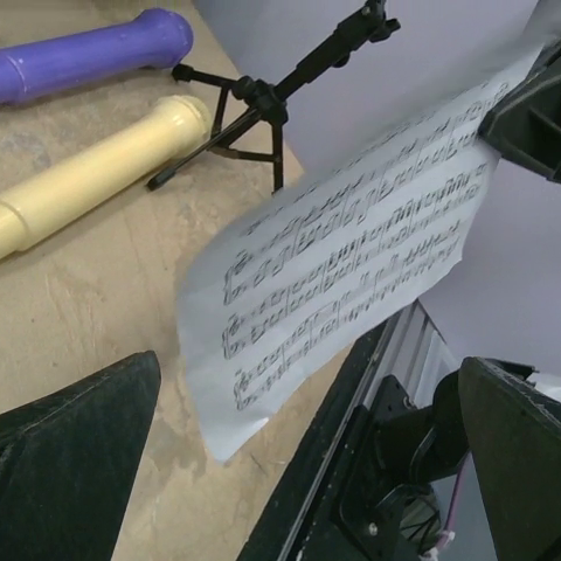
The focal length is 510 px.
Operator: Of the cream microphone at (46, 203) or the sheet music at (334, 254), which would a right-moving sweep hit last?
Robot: the sheet music
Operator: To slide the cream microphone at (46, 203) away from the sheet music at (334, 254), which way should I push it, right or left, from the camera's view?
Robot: left
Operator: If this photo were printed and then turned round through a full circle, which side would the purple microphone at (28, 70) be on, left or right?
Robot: left
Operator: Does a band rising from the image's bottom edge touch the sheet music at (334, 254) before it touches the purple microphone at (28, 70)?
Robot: yes
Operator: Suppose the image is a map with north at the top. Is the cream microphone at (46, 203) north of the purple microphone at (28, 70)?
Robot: no
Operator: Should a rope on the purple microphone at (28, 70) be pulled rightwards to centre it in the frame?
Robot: yes
